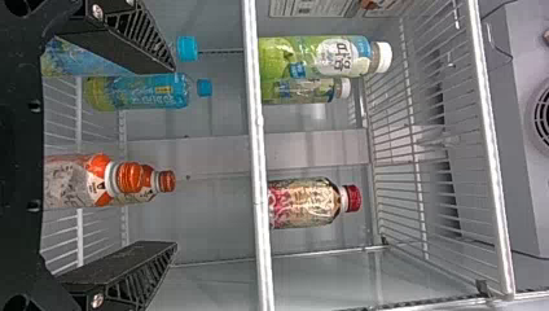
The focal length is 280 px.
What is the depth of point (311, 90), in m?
0.500
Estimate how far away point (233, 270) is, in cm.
54.7
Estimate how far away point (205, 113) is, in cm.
65.9
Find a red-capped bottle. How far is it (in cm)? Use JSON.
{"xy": [304, 201], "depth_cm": 35.8}
